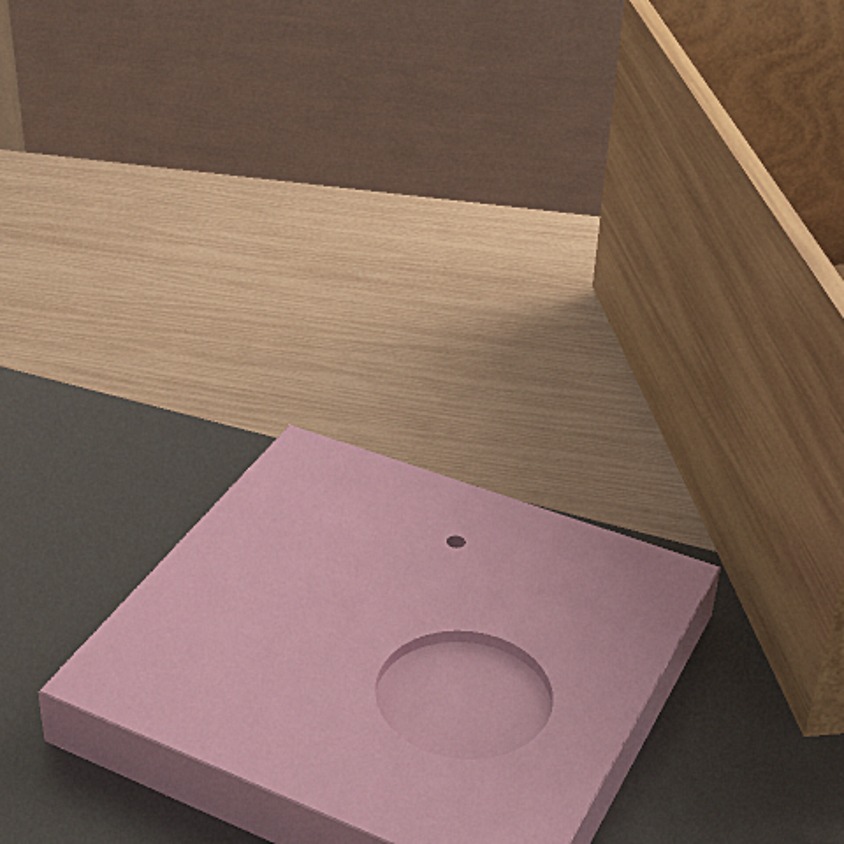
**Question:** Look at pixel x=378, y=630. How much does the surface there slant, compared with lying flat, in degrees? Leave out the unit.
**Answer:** 0

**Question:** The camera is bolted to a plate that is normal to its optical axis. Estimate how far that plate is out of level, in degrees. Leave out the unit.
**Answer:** 53

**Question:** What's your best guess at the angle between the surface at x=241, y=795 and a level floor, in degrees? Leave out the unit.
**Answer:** 90

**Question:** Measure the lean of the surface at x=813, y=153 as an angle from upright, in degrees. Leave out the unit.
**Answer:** 0

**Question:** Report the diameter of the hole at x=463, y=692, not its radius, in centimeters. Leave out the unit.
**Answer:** 5.2

